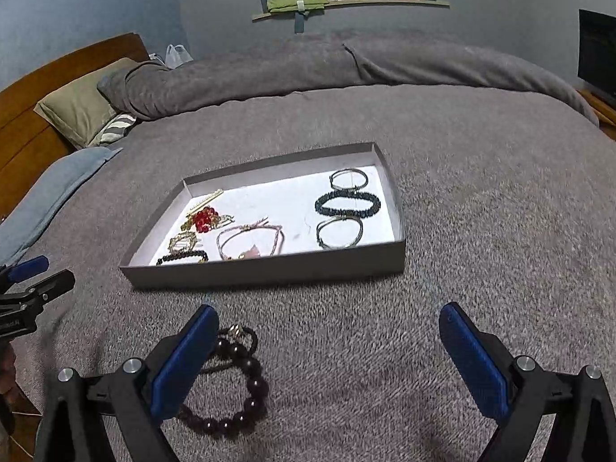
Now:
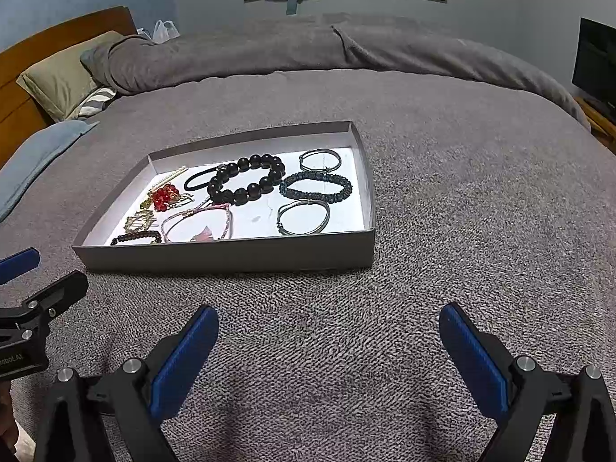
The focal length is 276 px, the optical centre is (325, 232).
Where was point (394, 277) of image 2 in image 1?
[422, 279]
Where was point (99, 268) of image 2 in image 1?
[146, 287]
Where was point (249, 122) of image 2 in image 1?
[276, 145]
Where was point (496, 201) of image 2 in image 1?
[509, 206]
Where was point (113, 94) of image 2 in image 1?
[133, 120]
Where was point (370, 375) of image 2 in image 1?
[408, 362]
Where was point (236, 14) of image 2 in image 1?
[245, 34]
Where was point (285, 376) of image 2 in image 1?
[336, 369]
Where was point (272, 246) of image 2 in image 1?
[314, 259]
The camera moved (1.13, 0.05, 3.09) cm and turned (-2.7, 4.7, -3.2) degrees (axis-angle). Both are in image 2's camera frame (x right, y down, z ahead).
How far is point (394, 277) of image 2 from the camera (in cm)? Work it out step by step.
Same point in image 1: (422, 279)
Lens distortion: small
Without the rotation = (422, 279) rotated by (2.7, -4.7, 3.2) degrees = (394, 269)
Shift in y = 269 - 277 = -8 px, too small to triangulate
Depth by eye ≈ 18.5 cm
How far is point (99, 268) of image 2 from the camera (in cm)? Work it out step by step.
Same point in image 1: (146, 287)
Lens distortion: too large to triangulate
Depth by eye ≈ 20.4 cm
